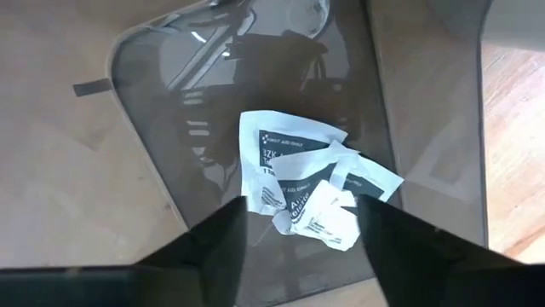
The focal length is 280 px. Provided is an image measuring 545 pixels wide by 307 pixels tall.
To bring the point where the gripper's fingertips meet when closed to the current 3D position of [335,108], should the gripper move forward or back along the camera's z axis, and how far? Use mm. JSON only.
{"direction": "forward", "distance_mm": 26}

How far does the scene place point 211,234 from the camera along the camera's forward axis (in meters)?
0.073

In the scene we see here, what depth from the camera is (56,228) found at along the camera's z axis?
5.95 inches

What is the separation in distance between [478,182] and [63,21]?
0.221 m

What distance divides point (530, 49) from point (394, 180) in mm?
87

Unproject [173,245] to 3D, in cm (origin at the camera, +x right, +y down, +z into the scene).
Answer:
(-2.5, 2.2, 6.7)

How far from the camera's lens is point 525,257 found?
178 millimetres

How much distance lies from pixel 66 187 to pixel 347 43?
0.158 meters

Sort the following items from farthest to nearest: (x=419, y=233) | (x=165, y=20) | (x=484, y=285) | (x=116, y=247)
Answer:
(x=116, y=247) → (x=165, y=20) → (x=419, y=233) → (x=484, y=285)

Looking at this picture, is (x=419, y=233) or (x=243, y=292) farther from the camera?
(x=243, y=292)

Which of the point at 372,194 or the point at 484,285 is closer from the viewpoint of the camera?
the point at 484,285

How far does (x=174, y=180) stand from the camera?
0.474ft

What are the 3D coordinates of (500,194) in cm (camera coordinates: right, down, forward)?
(13.2, 2.2, 15.9)

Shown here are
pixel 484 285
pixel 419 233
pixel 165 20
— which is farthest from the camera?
pixel 165 20

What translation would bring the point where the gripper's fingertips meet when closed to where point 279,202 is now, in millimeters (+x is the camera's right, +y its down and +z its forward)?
(-8, 4, 28)

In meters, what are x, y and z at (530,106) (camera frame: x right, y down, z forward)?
(0.131, -0.026, 0.140)

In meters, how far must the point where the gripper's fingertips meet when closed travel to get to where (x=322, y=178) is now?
0.031

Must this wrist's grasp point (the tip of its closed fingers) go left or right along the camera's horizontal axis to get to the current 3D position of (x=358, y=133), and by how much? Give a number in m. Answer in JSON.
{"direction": "right", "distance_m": 0.032}

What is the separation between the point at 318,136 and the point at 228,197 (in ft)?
0.192

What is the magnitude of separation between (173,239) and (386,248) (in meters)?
0.120

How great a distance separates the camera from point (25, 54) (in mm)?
119

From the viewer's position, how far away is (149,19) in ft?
0.383

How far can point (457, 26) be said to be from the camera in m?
0.124

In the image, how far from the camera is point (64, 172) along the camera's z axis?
140 mm

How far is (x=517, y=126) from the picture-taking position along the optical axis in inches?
5.67

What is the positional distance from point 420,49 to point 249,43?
0.079 meters

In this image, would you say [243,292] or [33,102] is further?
[243,292]
